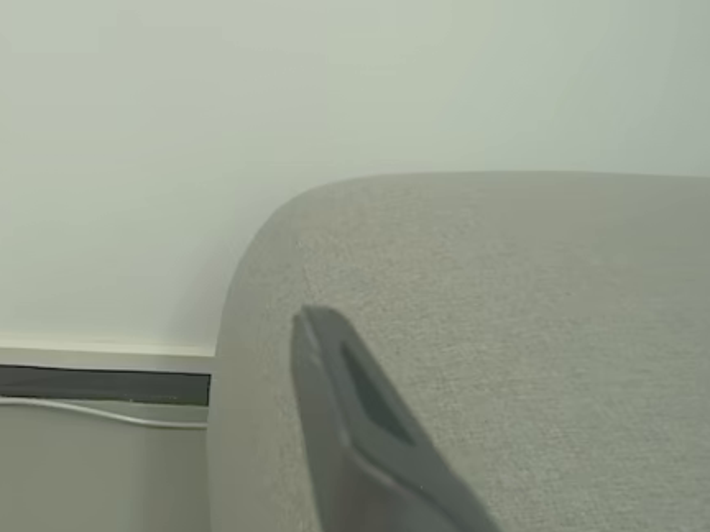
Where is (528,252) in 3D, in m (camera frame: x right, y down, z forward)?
(0.089, -0.008, 0.485)

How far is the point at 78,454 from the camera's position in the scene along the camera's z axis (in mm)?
772

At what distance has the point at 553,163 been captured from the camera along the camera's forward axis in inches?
31.38

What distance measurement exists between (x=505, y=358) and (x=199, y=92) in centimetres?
40.0

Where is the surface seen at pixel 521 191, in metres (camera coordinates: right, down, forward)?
(0.100, -0.048, 0.566)

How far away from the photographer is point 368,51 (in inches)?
27.66

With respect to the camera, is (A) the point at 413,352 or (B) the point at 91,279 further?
(B) the point at 91,279

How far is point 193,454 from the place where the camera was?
808 millimetres

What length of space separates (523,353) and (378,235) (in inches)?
5.26

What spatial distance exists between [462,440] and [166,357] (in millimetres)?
535

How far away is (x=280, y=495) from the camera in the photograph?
1.257ft

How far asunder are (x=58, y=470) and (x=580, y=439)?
55.2 cm

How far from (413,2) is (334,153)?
0.465ft

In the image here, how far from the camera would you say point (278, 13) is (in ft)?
2.190

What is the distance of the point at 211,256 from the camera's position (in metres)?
0.784

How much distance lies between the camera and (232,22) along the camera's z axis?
2.176 ft

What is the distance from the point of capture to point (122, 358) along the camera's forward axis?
821 mm

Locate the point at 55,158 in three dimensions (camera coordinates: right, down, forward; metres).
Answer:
(-0.265, -0.099, 0.692)

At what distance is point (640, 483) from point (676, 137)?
53.6 cm
